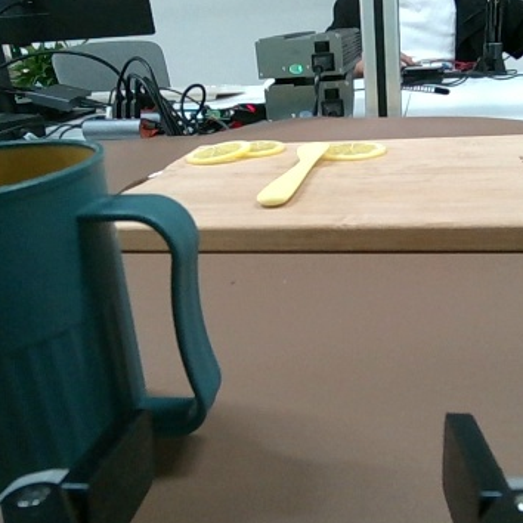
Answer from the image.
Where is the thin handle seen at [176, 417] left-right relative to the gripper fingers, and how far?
For the fingers to line up with the thin handle seen at [176, 417], the hand should shift 4 cm to the left.
